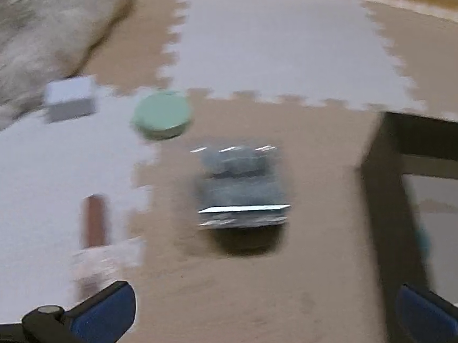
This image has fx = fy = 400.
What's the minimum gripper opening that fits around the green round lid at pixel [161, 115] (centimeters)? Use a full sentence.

For the green round lid at pixel [161, 115], the width is 5.2cm.

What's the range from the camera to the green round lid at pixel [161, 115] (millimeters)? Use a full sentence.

The range from the camera to the green round lid at pixel [161, 115] is 339mm.

